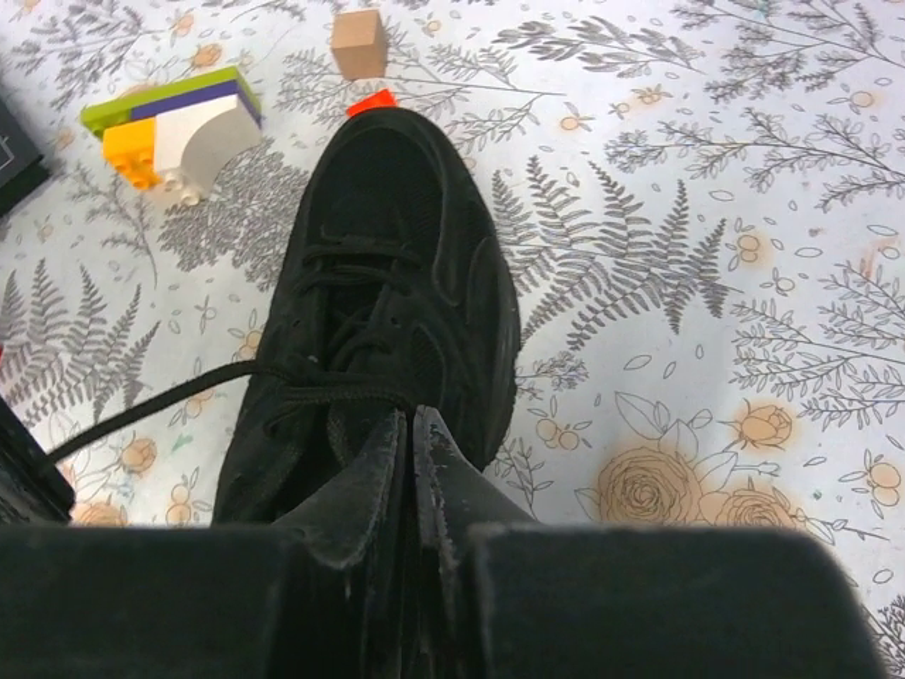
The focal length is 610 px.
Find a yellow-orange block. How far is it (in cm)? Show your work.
Position in the image: (127, 144)
Edges: (127, 124), (132, 184)
Apparent size = sqrt((132 - 127)**2 + (184 - 124)**2) = 60 px
Real size ~ 3.3 cm
Distance from the camera = focal length * real size / apparent size = 610 * 3.3 / 60 = 33.5 cm
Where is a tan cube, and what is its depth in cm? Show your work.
Position in the image: (361, 38)
Edges: (331, 47), (386, 42)
Apparent size = sqrt((386 - 331)**2 + (47 - 42)**2) = 55 px
Real size ~ 3.0 cm
Distance from the camera = focal length * real size / apparent size = 610 * 3.0 / 55 = 33.3 cm
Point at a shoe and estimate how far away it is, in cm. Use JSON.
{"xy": [393, 324], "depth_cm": 21.2}
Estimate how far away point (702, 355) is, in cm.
26.2
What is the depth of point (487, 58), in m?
0.338
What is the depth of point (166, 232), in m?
0.344
